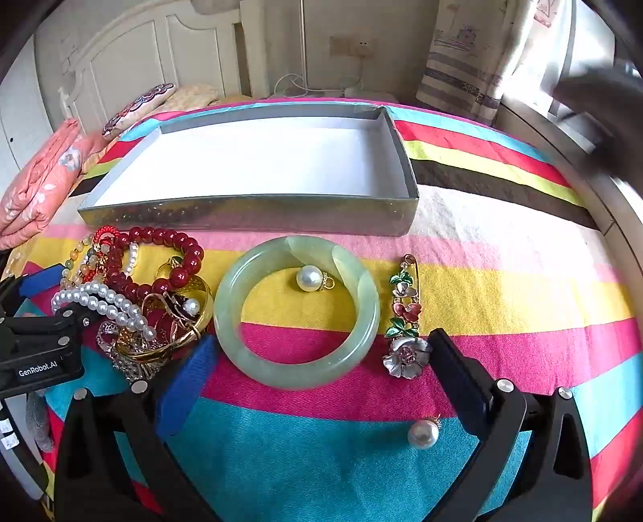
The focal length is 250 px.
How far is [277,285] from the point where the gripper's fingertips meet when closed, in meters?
0.036

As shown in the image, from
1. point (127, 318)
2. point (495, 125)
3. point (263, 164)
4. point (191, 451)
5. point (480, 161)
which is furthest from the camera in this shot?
point (495, 125)

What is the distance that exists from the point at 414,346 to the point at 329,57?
105.8cm

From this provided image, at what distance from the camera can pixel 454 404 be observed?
7.4cm

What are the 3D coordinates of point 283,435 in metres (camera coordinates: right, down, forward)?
(-0.017, 0.072, 0.086)

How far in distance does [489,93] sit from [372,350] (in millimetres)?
580

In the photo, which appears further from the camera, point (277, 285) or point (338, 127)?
point (338, 127)

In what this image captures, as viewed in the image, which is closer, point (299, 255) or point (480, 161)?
point (299, 255)

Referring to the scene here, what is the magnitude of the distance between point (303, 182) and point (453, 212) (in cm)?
11.7

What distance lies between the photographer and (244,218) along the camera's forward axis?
0.142 m

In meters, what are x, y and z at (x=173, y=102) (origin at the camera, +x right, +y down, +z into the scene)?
(-0.569, -0.617, 0.655)

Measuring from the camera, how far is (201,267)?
0.137 meters

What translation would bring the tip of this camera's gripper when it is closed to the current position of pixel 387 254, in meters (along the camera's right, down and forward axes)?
(0.036, -0.043, 0.012)

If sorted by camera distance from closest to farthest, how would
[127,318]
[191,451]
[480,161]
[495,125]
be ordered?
[191,451]
[127,318]
[480,161]
[495,125]

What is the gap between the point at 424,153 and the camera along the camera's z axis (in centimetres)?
21.8

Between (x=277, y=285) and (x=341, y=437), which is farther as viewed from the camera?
(x=277, y=285)

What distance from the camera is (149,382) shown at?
0.207 ft

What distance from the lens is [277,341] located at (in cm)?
11.2

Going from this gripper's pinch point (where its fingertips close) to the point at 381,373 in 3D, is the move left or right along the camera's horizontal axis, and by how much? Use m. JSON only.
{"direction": "right", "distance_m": 0.025}

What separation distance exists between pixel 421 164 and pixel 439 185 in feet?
0.113

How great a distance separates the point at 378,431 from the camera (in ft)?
0.283

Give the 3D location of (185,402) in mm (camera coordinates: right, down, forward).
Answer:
(-51, 50, 70)

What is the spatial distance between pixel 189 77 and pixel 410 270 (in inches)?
48.13

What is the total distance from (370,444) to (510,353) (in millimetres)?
90

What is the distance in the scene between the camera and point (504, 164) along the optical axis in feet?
0.735

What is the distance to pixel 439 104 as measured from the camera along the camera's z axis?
557 mm

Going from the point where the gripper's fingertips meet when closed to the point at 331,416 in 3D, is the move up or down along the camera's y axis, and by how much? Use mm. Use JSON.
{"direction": "down", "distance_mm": 28}
